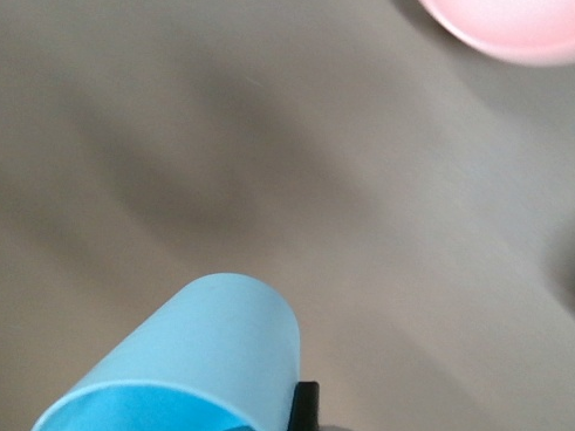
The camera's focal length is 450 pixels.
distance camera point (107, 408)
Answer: 16.9 centimetres
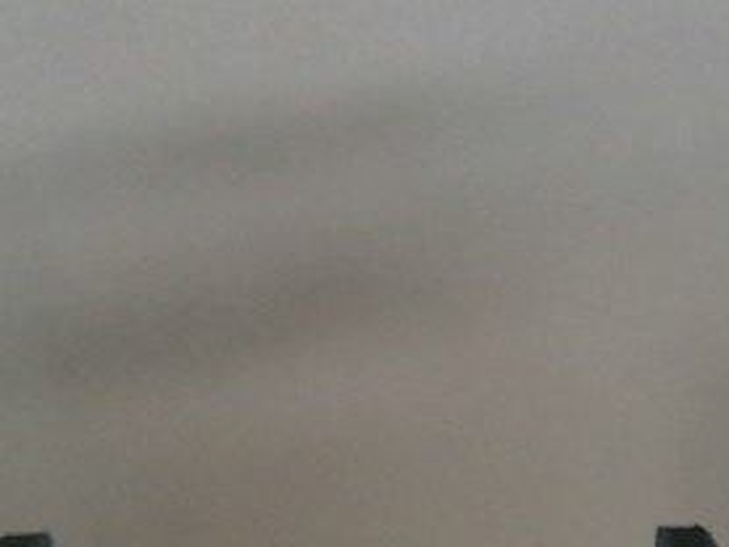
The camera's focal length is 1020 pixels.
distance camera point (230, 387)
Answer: 63.7 centimetres
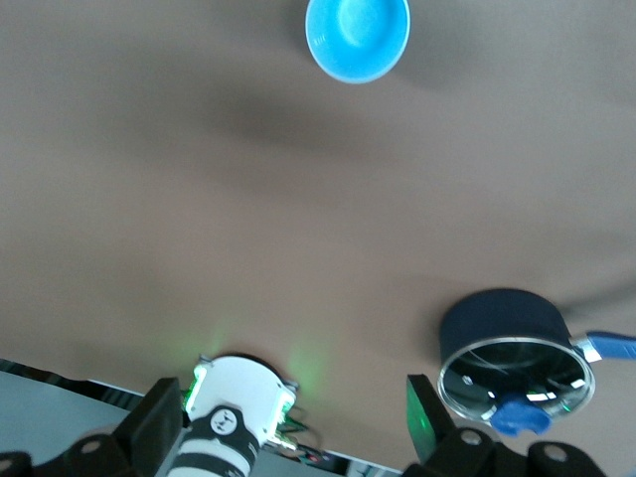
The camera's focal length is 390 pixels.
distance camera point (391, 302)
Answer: 53.1 centimetres
